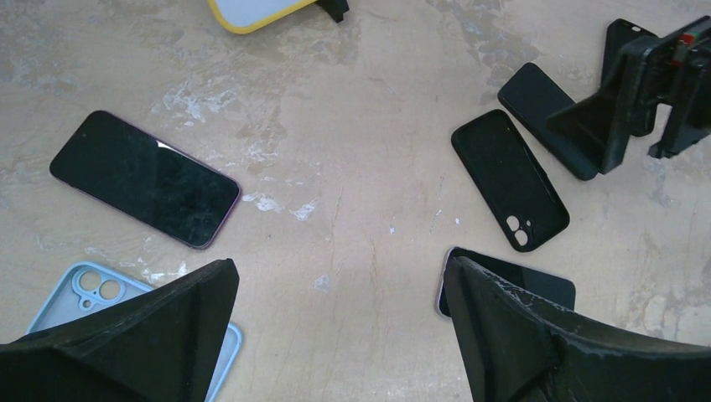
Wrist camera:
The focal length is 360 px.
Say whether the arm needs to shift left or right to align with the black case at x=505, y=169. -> The black case at x=505, y=169? right.
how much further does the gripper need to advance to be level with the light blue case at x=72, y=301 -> Around 5.4cm forward.
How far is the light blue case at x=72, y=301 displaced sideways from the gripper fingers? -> Should be 22.4cm to the left.
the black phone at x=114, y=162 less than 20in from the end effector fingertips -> Yes
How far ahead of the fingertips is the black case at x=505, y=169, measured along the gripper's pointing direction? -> Roughly 21.1cm.
